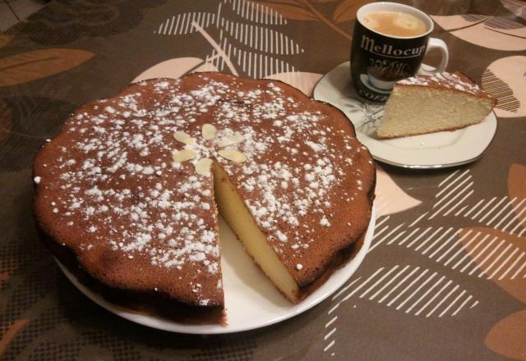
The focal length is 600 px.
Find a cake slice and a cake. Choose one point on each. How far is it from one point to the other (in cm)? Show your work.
Cake slice: at (434, 105), depth ≈ 60.0 cm
Cake: at (193, 171), depth ≈ 49.2 cm
Offset in the image plane ≈ 24.0 cm
Depth offset = 60.0 − 49.2 = 10.8 cm
Straight-line distance = √(offset in the image plane² + depth offset²) = √(24.0² + 10.8²) = 26.3 cm
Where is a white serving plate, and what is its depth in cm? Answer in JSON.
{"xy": [242, 290], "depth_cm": 46.0}
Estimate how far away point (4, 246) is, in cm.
50.3
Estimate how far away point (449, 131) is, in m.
0.614
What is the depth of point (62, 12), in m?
0.758
